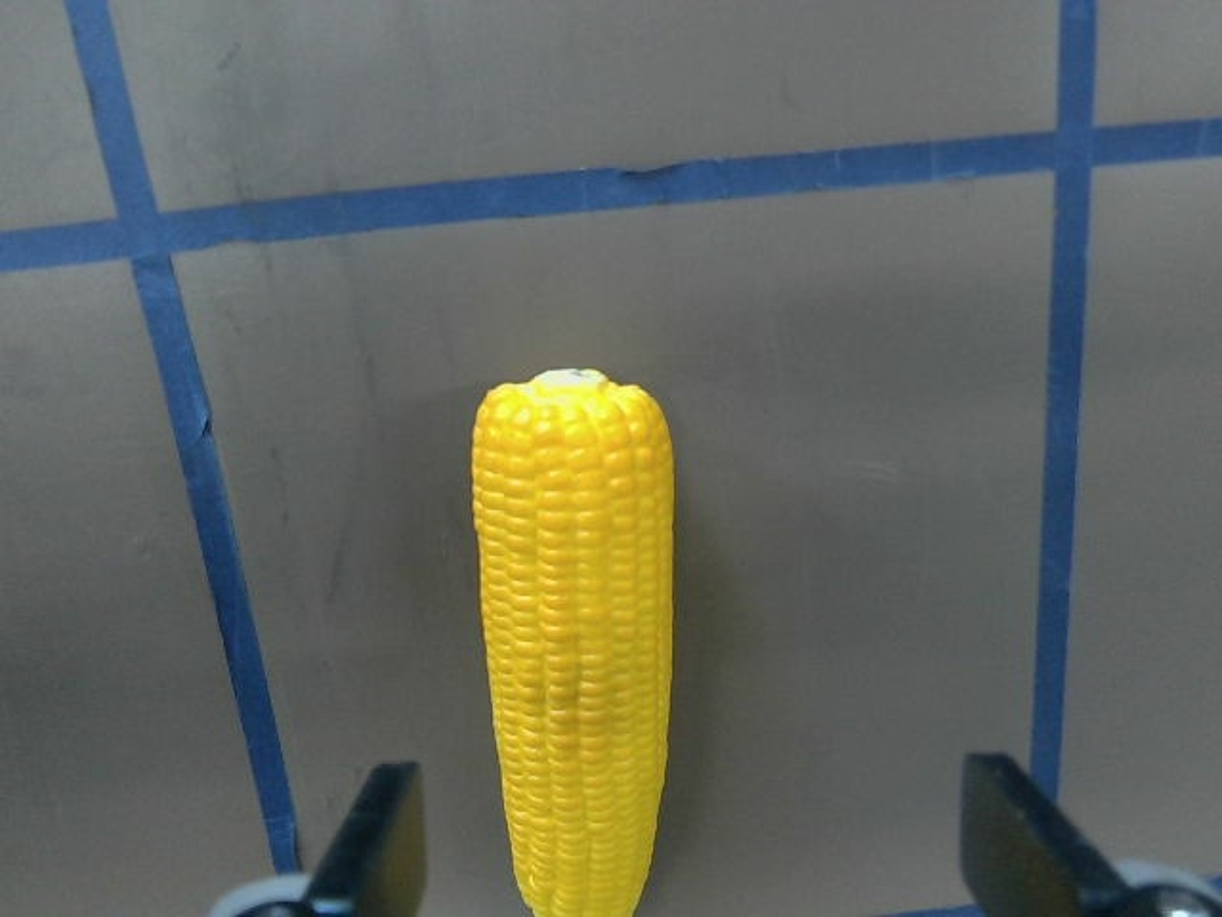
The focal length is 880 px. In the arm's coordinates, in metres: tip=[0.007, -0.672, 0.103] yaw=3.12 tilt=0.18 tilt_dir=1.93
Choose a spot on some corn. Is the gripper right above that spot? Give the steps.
Corn: pixel (569, 457)
Where the gripper would land: (651, 638)
Offset right in the image ≈ -0.019 m
Offset up in the image ≈ 0.048 m
Image right, in the arm's axes = (cos(yaw), sin(yaw)) = (cos(3.12), sin(3.12)) = (-1.000, 0.022)
Image up, in the arm's axes = (-sin(yaw), cos(yaw)) = (-0.022, -1.000)
Move = offset right × image right + offset up × image up = -0.019 × (-1.000, 0.022) + 0.048 × (-0.022, -1.000) = (0.018, -0.048) m
Target = tip + move = (0.007, -0.672) + (0.018, -0.048) = (0.025, -0.720) m
Distance to move = √(0.018² + (-0.048)²) = 0.051 m
Lined up (within 0.02 m)? 0.051 ≥ 0.02, so no
